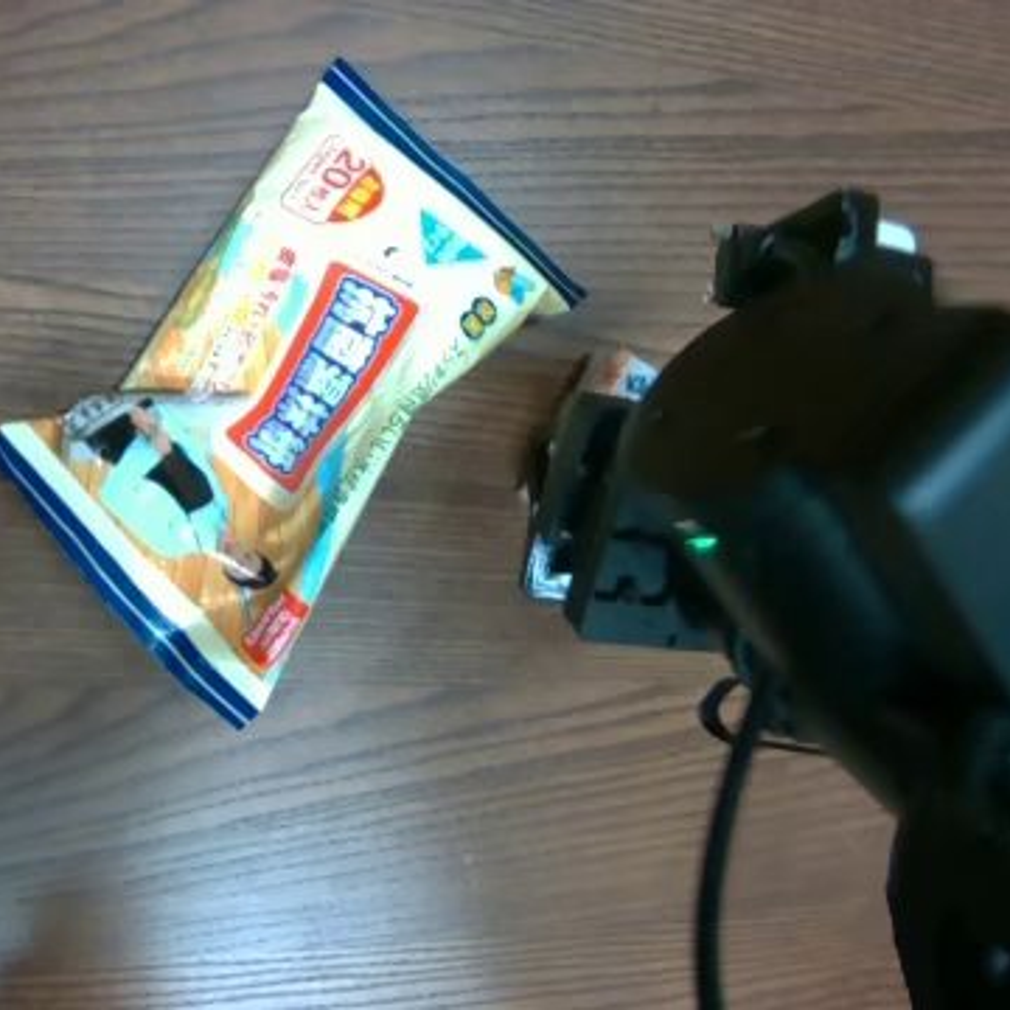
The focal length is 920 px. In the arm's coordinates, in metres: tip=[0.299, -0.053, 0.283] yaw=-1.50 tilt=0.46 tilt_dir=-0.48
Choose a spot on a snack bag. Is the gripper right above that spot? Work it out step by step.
Snack bag: pixel (197, 478)
Where the gripper would land: (223, 557)
Offset right in the picture ≈ -0.009 m
Offset up in the picture ≈ 0.028 m
Picture right, in the arm's axes = (cos(yaw), sin(yaw)) = (cos(-1.50), sin(-1.50)) = (0.071, -0.997)
Picture up, in the arm's axes = (-sin(yaw), cos(yaw)) = (0.997, 0.071)
Move = offset right * picture right + offset up * picture up = -0.009 * (0.071, -0.997) + 0.028 * (0.997, 0.071) = (0.027, 0.011) m
Target = tip + move = (0.299, -0.053) + (0.027, 0.011) = (0.326, -0.042) m
Length of the move = sqrt(0.027^2 + 0.011^2) = 0.029 m
Lined up (within 0.02 m)? 0.029 >= 0.02, so no
